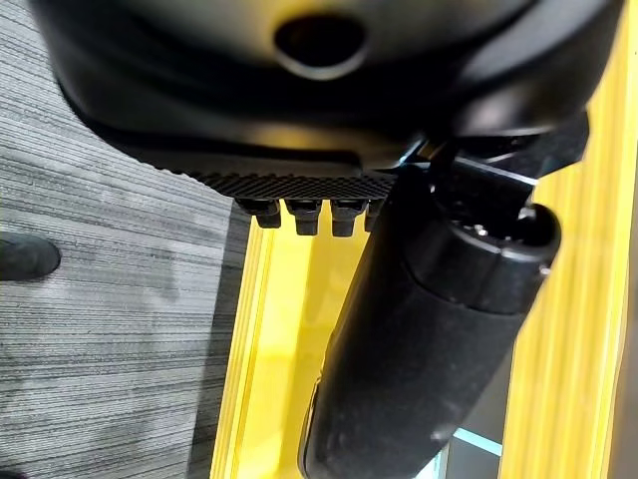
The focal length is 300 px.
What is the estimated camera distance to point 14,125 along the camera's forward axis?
41.4 centimetres

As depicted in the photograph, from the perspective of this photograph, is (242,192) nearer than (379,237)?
No

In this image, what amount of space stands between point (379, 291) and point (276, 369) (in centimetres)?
47.5

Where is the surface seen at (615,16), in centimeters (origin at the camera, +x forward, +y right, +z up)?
(3.9, 3.8, 3.2)

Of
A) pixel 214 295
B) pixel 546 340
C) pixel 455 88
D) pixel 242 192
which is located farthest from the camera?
pixel 214 295

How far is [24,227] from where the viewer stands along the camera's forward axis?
0.427 meters

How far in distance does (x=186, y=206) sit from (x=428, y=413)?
59.2 cm

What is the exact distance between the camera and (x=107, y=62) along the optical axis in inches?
1.75

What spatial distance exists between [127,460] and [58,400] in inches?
6.48

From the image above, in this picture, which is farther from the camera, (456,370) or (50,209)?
(50,209)

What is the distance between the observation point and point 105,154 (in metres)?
0.482

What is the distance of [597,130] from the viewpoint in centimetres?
20.5

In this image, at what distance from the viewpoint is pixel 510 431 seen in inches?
8.03

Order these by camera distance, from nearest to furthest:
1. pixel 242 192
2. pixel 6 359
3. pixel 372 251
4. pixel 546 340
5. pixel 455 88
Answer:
1. pixel 455 88
2. pixel 372 251
3. pixel 242 192
4. pixel 546 340
5. pixel 6 359

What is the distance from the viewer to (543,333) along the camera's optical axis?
0.658 feet

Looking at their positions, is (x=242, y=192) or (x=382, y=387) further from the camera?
(x=242, y=192)

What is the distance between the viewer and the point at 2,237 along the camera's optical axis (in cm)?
40.6

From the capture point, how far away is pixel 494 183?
58mm

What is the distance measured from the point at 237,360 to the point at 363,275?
1.475ft

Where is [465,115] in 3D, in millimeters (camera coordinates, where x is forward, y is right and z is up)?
(50, 22, 23)

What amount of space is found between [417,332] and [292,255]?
1.459 ft

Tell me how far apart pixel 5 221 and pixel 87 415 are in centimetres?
32.0

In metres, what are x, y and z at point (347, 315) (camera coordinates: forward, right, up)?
(0.073, 0.003, -0.015)
